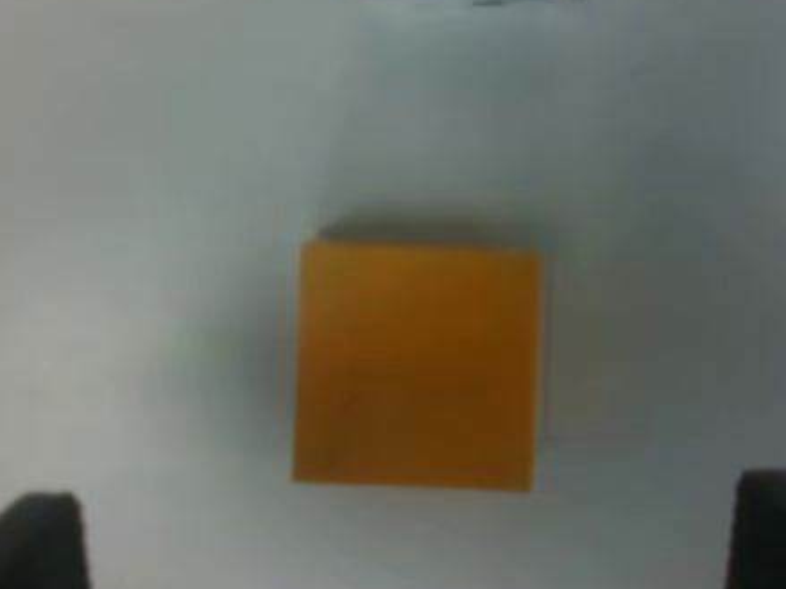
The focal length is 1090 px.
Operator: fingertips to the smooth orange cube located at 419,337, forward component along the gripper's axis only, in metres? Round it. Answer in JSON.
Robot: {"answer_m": 0.07}
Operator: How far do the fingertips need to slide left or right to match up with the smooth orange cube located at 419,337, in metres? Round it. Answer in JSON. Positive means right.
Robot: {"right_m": 0.01}
